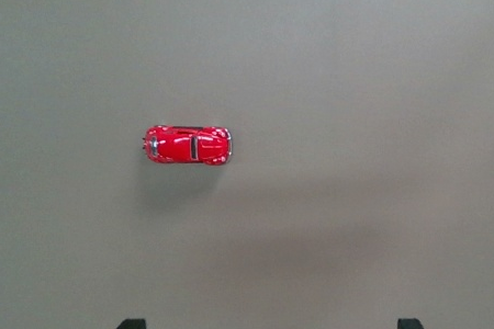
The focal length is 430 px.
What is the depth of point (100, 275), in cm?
58.1
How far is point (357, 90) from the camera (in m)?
0.531
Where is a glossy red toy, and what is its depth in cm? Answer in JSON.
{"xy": [168, 145], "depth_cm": 51.3}
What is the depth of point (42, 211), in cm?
56.3
